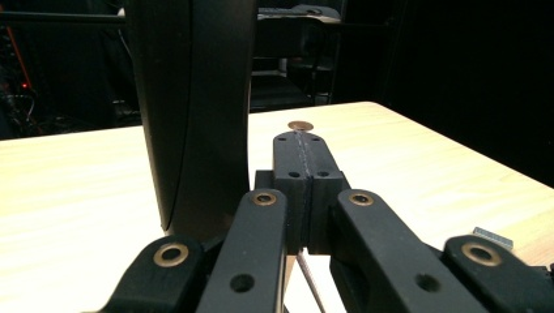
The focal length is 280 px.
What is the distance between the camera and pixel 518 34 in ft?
3.229

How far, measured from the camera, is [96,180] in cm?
35.9

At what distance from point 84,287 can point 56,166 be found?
0.735ft

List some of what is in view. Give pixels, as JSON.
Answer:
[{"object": "broad black slab", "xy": [196, 111]}]

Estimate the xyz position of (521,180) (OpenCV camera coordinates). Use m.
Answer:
(0.369, 0.036, 0.424)

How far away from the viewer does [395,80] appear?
149.4 cm

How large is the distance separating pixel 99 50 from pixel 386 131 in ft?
4.694

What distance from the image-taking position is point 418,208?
352 millimetres

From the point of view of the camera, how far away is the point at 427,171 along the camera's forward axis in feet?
1.412

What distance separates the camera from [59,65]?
1.456 meters

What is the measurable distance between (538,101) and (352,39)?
78.9 centimetres

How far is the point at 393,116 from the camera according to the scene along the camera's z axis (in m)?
0.621

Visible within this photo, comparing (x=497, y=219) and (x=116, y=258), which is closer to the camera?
(x=116, y=258)

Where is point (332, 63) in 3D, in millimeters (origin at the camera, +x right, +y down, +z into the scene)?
(368, -621, 1877)

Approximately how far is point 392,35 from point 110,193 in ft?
4.764

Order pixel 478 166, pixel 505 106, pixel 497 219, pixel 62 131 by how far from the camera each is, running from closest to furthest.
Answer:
pixel 497 219, pixel 478 166, pixel 505 106, pixel 62 131

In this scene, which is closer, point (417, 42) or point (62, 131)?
point (417, 42)

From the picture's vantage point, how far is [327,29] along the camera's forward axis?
1232mm
